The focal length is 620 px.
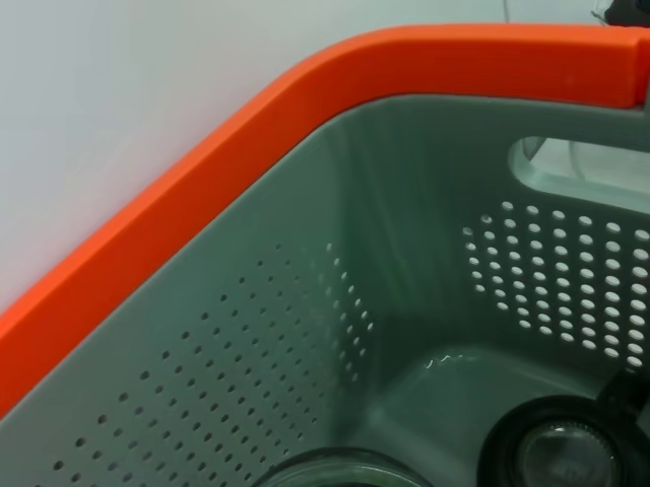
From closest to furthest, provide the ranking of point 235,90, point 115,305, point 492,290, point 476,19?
point 115,305 → point 235,90 → point 492,290 → point 476,19

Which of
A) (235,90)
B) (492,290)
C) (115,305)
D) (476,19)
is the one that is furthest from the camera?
(476,19)

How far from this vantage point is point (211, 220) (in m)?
0.224

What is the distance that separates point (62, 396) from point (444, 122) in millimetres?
166

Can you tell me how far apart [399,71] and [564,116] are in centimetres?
6.0

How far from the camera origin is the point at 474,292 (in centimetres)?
30.3

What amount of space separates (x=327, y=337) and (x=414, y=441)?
0.079 meters

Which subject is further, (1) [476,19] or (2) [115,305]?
(1) [476,19]

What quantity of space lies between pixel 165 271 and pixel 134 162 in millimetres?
40

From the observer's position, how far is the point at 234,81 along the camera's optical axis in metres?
0.242

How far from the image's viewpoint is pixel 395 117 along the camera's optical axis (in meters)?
0.241

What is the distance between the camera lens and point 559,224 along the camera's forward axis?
0.793 ft

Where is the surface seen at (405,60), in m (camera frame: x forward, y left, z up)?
(0.223, -0.031, 0.068)

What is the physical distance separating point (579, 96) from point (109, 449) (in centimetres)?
20.2

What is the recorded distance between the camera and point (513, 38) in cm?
19.7

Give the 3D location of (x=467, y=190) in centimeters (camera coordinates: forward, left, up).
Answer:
(25.5, -6.1, 2.4)

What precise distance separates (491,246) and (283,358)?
4.10 inches

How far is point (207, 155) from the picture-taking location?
213mm

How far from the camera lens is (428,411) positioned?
32.8cm

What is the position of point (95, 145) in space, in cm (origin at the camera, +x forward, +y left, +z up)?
(20.9, 7.5, 3.4)

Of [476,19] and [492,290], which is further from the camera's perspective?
[476,19]

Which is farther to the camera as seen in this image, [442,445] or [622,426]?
[442,445]

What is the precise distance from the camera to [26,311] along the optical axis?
0.625 ft
